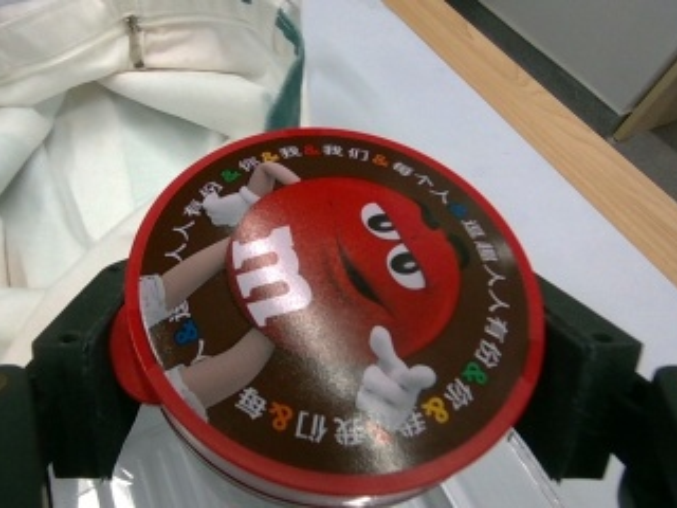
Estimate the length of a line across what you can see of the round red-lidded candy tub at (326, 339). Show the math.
True size ≈ 6.7 cm
Edge pixels: (178, 180), (482, 452)
Size in the image = √((482 − 178)² + (452 − 180)²) = 408 px
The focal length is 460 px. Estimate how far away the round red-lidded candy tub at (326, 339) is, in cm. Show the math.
Distance = focal length × true size ÷ size in the image = 460 × 6.7 ÷ 408 = 7.6 cm
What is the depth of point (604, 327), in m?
0.07
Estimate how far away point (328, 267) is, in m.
0.08
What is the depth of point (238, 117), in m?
0.30
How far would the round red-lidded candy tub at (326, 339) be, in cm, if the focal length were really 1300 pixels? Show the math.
Distance = focal length × true size ÷ size in the image = 1300 × 6.7 ÷ 408 = 21.3 cm
